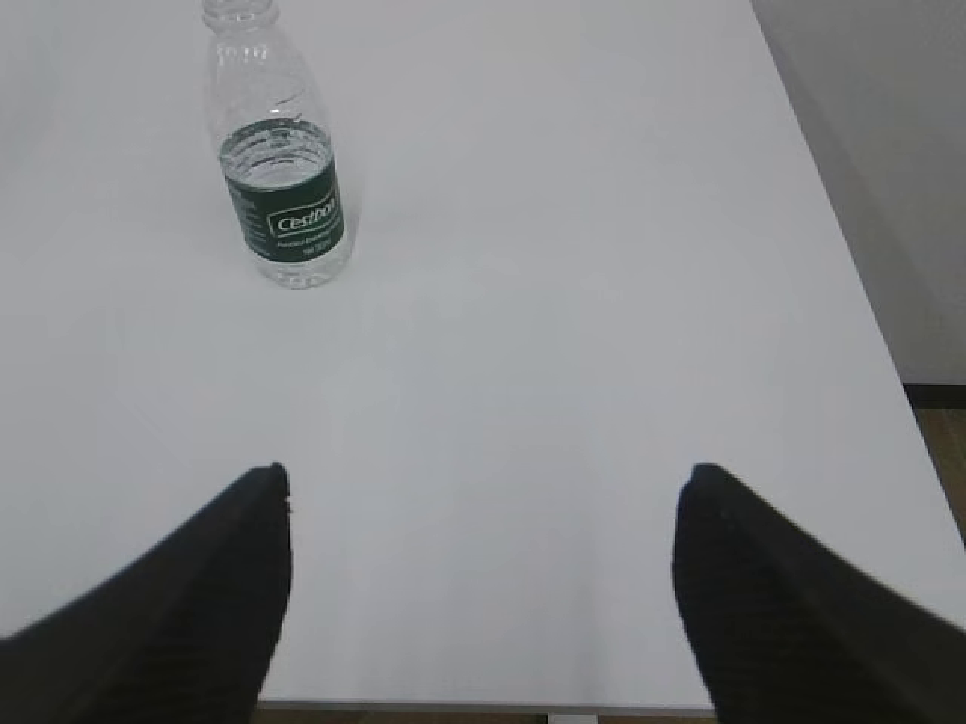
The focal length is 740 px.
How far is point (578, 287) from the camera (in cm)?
44.2
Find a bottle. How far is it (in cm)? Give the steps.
Location: (279, 153)
Endpoints: (217, 153), (328, 125)
Size in pixels = √((328 − 217)² + (153 − 125)²) = 114 px
True size ≈ 5.7 cm
Depth = focal length × true size / size in pixels = 740 × 5.7 / 114 = 37.0 cm
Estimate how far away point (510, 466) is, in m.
0.366
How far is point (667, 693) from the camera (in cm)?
30.1
